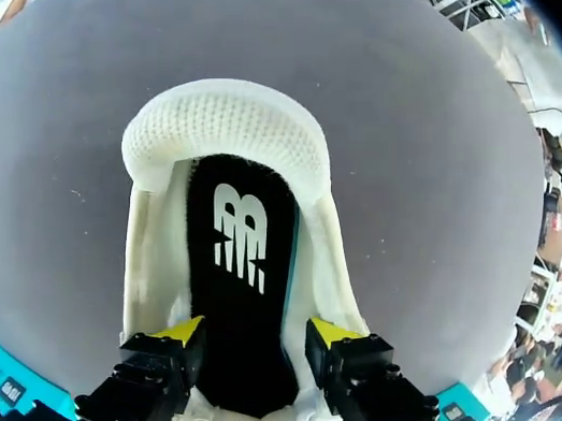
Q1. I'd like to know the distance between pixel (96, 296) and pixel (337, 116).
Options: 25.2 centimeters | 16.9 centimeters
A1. 25.2 centimeters

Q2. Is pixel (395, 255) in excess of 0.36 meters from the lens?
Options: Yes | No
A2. No

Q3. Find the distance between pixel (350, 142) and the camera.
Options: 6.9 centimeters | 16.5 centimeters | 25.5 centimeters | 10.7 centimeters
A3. 16.5 centimeters

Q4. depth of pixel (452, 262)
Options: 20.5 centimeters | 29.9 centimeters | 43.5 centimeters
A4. 20.5 centimeters

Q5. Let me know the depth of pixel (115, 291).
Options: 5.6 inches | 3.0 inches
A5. 5.6 inches

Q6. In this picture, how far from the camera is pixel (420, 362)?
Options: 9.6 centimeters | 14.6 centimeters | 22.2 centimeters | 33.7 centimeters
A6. 22.2 centimeters

